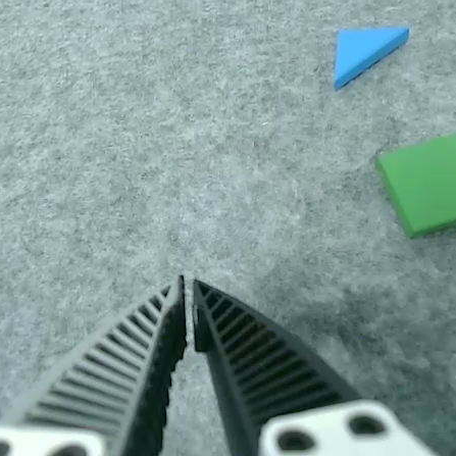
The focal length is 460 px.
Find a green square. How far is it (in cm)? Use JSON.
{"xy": [440, 188], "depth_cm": 18.2}
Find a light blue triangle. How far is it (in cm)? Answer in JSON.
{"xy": [362, 48], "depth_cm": 22.7}
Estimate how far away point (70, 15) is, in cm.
30.1
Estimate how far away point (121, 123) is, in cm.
24.4
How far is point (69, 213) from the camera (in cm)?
22.1
